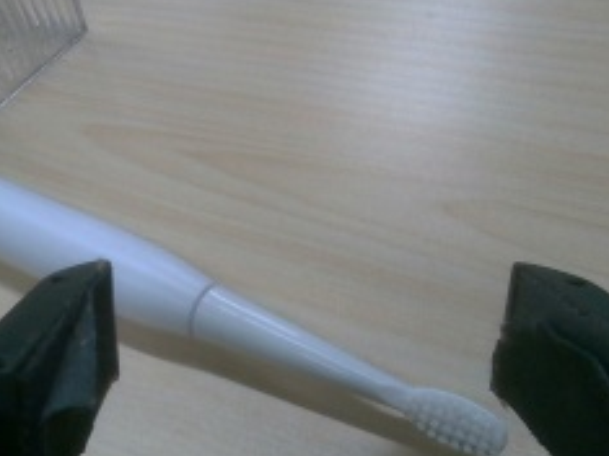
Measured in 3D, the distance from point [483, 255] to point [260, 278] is 0.070 m.
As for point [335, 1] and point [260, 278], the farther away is point [335, 1].
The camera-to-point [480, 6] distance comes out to 0.277 m.
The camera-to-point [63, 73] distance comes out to 0.254 m.
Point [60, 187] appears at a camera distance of 0.206 m.
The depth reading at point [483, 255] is 0.181 m.
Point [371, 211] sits 0.194 m from the camera.
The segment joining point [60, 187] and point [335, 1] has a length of 0.164 m.
